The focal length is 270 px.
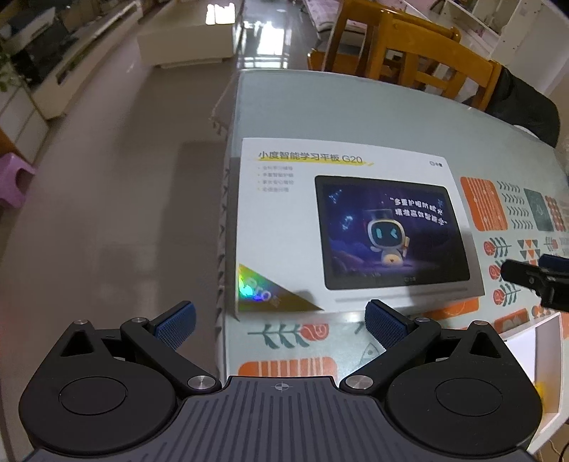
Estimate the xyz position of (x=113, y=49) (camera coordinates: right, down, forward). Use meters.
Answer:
(-1.660, -1.918, 1.684)

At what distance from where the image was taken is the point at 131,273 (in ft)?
3.25

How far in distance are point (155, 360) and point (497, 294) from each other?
0.39 metres

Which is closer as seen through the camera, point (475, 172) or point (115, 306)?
point (475, 172)

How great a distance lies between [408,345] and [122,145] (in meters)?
1.60

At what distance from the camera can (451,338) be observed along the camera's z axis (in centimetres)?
8.0

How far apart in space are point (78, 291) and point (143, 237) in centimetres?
42.0

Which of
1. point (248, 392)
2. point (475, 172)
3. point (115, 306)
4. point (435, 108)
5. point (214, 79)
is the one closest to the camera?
point (248, 392)

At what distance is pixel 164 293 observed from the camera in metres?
0.97

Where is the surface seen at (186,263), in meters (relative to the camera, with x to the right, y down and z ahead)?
(-0.382, 0.080, 1.021)

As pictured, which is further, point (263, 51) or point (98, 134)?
point (263, 51)

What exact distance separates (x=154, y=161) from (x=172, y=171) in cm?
13.3

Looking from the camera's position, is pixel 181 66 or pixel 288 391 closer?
pixel 288 391

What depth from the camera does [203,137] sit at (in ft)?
4.14

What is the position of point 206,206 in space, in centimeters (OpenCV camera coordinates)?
(-32.6, -16.2, 111.9)

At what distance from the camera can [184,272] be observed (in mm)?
1008

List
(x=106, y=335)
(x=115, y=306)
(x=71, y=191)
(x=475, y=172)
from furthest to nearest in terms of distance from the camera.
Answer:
(x=71, y=191)
(x=115, y=306)
(x=475, y=172)
(x=106, y=335)

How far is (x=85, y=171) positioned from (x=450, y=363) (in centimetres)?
166.0

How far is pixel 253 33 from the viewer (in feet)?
5.82

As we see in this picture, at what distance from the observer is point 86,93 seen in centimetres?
142.4

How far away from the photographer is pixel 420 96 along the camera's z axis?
1.371 ft

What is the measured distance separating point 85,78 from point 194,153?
5.521 ft

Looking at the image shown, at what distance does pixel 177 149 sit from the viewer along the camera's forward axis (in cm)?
122.7
